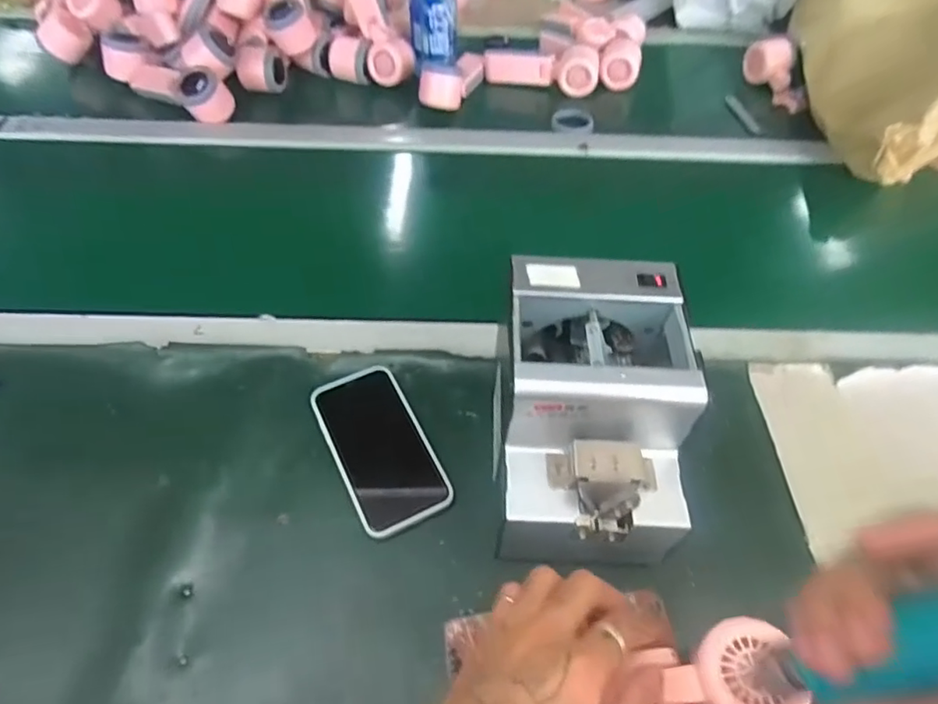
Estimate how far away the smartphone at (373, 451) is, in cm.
48.7
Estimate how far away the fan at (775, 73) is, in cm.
88.9
